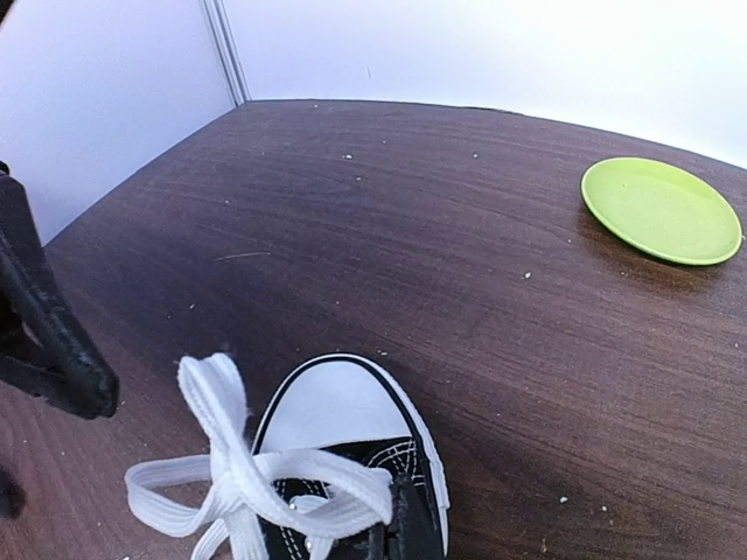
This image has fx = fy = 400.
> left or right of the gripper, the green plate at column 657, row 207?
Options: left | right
right
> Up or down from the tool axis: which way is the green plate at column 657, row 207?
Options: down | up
up
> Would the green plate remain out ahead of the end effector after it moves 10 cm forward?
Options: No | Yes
Yes
